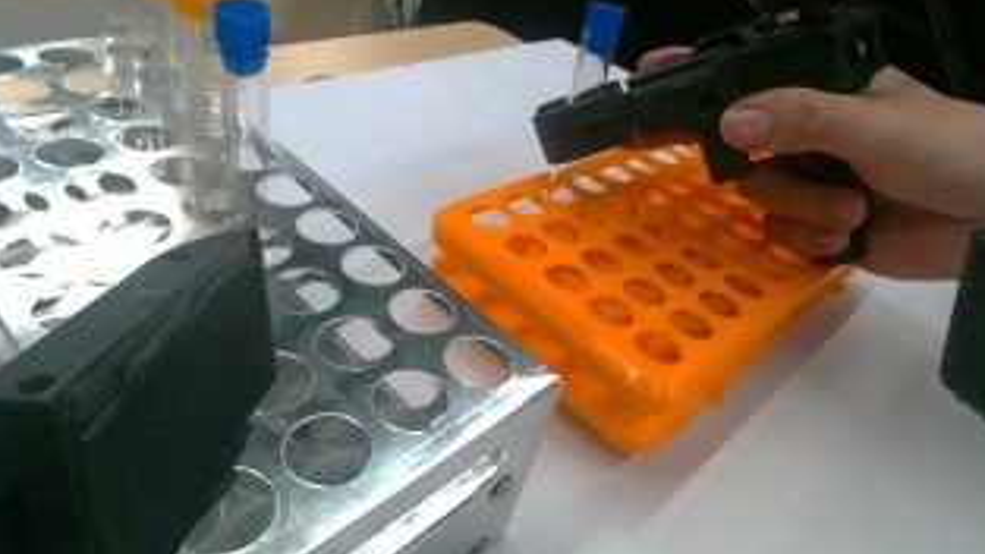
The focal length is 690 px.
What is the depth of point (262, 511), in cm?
13.2
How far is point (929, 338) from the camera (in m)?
0.380
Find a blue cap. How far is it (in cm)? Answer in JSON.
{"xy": [240, 11], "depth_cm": 19.7}
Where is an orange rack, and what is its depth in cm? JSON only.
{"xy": [612, 256], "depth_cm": 28.6}
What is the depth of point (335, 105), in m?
0.442
